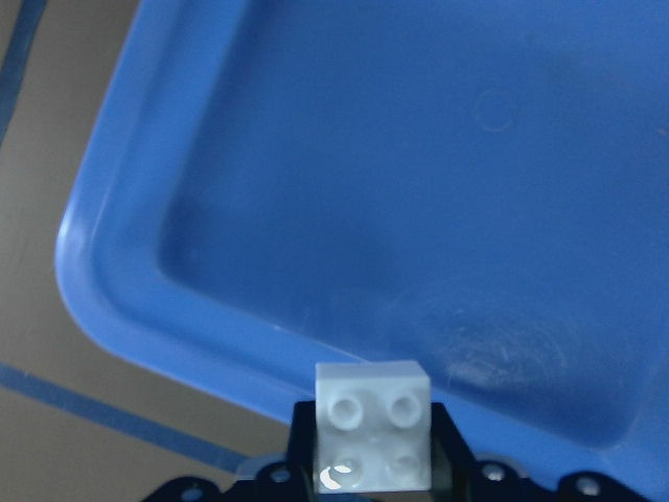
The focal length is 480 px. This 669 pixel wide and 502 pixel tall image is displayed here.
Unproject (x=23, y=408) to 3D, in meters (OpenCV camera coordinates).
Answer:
(-0.141, 0.071, 0.214)

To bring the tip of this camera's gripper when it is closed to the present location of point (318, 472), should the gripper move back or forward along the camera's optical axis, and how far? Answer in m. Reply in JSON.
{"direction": "back", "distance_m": 0.022}

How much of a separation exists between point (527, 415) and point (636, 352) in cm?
5.3

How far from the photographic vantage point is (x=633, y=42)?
0.189m

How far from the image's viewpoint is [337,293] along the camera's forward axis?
203mm

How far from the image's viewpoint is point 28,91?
19.8cm

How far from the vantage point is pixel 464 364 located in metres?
0.205

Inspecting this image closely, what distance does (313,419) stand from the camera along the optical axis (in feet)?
0.471

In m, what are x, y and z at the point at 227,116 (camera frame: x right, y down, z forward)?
(-0.045, -0.054, 0.196)

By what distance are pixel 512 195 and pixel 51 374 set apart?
0.696 ft

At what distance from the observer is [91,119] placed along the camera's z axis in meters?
0.199

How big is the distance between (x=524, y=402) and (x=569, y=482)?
4.12 inches

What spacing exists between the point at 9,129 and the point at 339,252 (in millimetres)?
146

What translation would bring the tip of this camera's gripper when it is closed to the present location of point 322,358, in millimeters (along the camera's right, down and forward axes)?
(-19, -13, 43)

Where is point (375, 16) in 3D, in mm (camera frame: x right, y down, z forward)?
(14, -92, 190)

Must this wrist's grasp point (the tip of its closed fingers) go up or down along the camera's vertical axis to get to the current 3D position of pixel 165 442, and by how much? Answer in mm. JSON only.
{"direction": "down", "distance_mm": 27}

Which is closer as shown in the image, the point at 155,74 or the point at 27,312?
the point at 155,74

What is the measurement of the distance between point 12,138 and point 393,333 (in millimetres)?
179

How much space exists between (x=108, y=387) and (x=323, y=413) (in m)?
0.122

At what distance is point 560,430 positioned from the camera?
0.206 metres

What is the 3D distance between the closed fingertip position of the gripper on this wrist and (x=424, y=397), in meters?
0.030

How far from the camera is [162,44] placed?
0.167m

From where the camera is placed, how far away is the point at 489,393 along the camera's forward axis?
8.11 inches

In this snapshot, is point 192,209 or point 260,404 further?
point 192,209

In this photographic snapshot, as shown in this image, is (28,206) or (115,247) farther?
(28,206)
